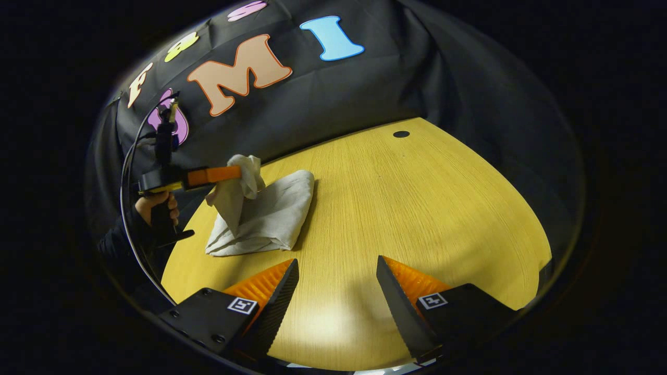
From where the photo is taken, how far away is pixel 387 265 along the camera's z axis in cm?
11.9

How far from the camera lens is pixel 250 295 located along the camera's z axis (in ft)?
0.243

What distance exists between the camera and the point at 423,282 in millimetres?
86

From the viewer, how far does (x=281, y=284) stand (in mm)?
94

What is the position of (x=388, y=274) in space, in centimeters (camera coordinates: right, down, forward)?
(4.0, 7.0, 10.5)

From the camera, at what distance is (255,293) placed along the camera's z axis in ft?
0.253

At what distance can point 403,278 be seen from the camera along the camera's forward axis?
0.315ft

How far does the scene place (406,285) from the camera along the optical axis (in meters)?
0.086

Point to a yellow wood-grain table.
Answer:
[417,208]

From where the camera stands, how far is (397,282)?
0.303ft
